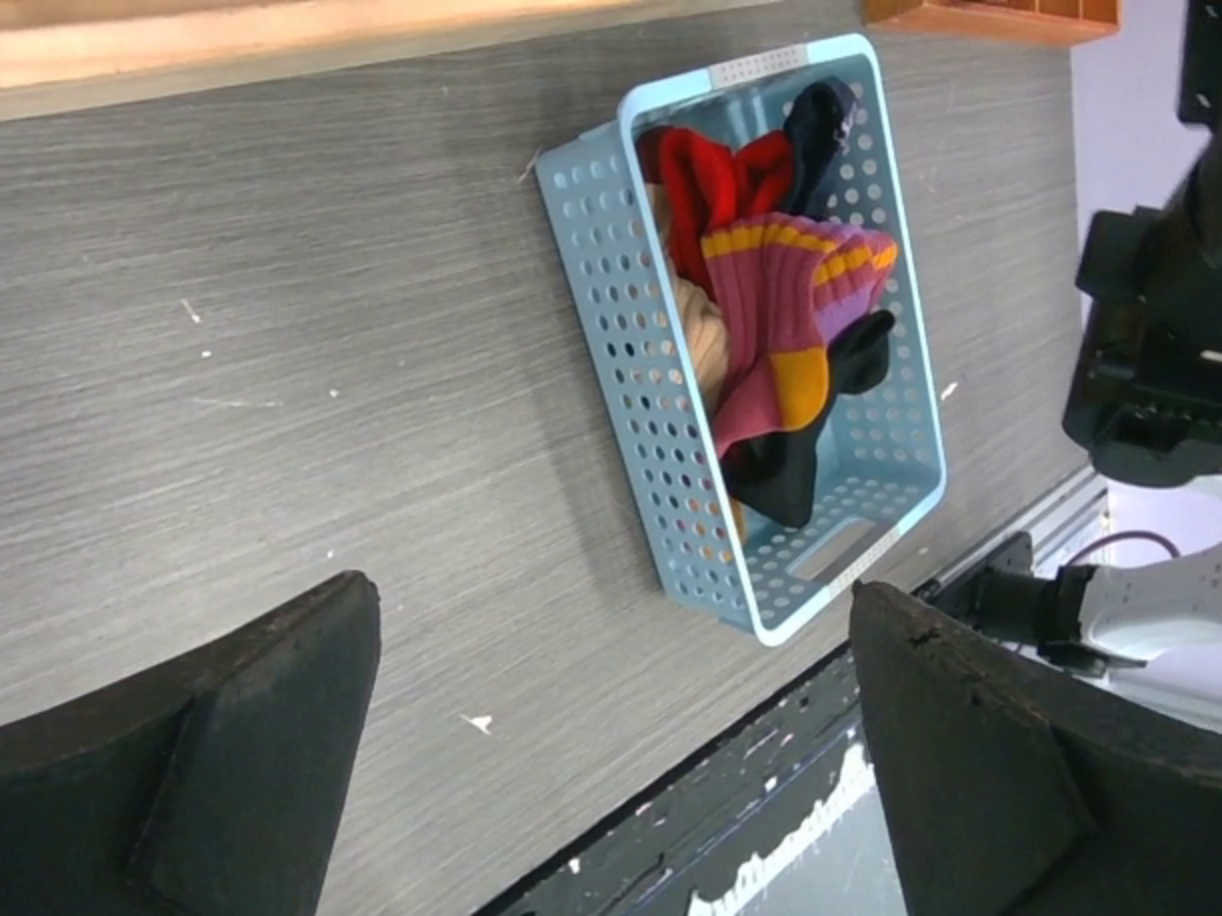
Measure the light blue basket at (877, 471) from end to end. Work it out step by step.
Actual span ≈ 29.6 cm
Opposite edges: (695, 70), (828, 602)
Span in pixels = √((828 − 695)² + (602 − 70)²) = 548 px
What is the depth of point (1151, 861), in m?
0.064
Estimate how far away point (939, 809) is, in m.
0.107
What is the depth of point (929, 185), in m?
0.697
